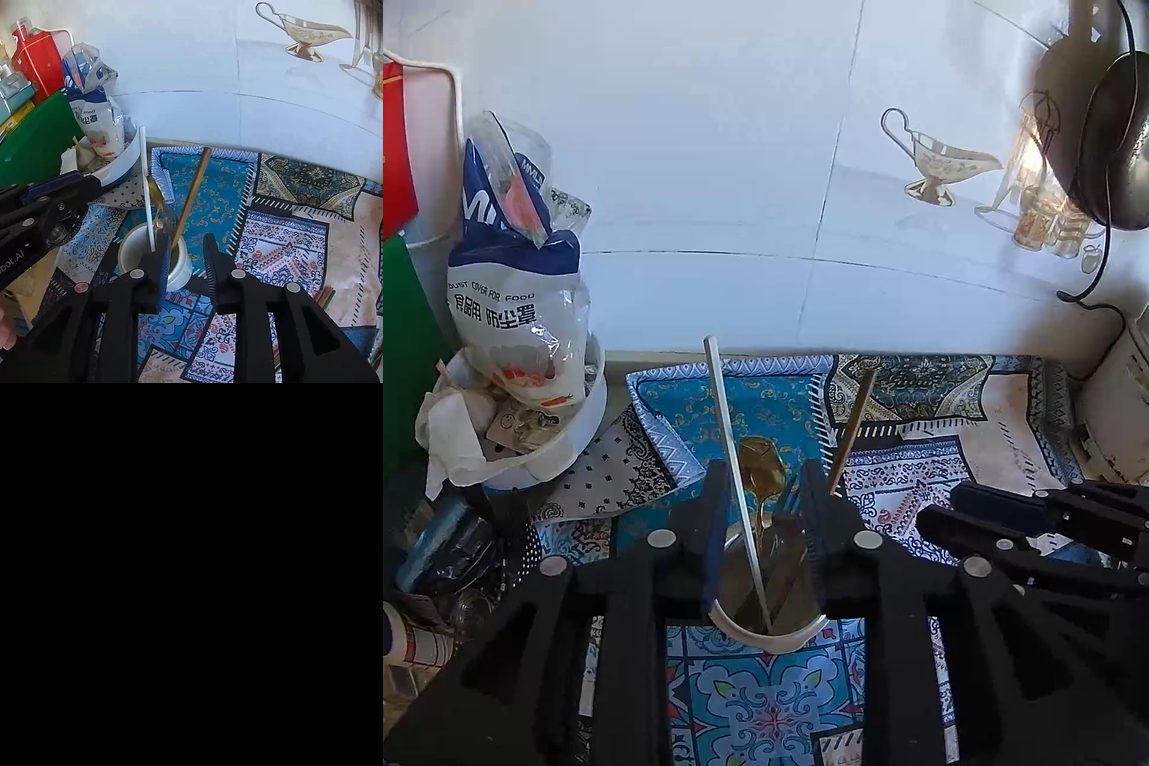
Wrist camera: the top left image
The brown wooden chopstick at column 192, row 188 sits 18.0 centimetres from the camera.
In the depth comparison of the white cup at column 136, row 244 and the spot at column 141, row 85, the closer one is the white cup at column 136, row 244.
The white chopstick at column 145, row 188 sits 21.7 centimetres from the camera.
The camera's distance to the spot at column 45, row 190 comes out to 9.2 centimetres.
The spot at column 293, row 253 has a depth from the camera of 26.1 centimetres.
Going straight from the brown wooden chopstick at column 192, row 188 to the white cup at column 136, row 244 covers 12.3 centimetres.
The camera is separated from the spot at column 252, row 135 by 31.4 centimetres.
